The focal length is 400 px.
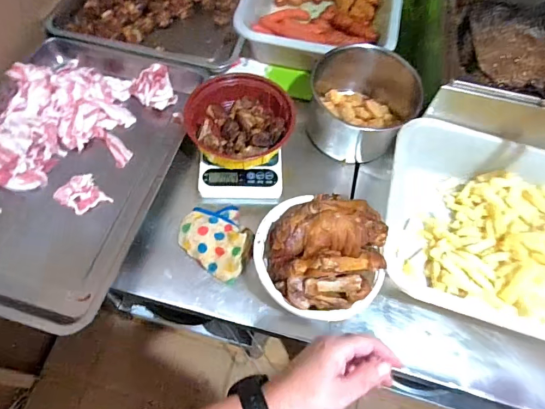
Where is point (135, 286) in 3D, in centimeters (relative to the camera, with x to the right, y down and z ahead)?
(-18.9, 11.3, 53.9)

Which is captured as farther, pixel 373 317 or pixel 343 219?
pixel 373 317

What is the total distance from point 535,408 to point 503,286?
156 mm

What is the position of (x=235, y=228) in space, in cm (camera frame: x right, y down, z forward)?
(-5.4, 3.5, 57.6)

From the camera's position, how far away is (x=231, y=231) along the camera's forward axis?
1.855ft

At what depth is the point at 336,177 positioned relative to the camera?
69.7 cm

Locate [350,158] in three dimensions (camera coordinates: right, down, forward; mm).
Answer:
(133, -79, 680)

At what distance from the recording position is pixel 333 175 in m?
0.698

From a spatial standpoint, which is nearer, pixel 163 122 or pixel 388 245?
pixel 388 245

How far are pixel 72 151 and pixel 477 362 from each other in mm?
682

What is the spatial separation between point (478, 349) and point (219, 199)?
16.52 inches

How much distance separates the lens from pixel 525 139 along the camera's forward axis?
674mm

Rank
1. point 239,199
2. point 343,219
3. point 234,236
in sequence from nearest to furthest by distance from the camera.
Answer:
point 343,219, point 234,236, point 239,199

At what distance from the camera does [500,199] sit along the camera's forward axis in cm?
62.0

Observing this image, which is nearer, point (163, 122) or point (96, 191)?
point (96, 191)

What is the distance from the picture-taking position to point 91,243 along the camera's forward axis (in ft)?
1.873

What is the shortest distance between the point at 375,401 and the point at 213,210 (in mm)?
926

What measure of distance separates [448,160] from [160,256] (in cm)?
47.6

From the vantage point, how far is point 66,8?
751 mm

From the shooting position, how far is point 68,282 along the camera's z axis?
53.8 cm

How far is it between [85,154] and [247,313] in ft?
1.232

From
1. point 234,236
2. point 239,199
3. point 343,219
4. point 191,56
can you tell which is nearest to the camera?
point 343,219

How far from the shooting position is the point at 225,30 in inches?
31.89
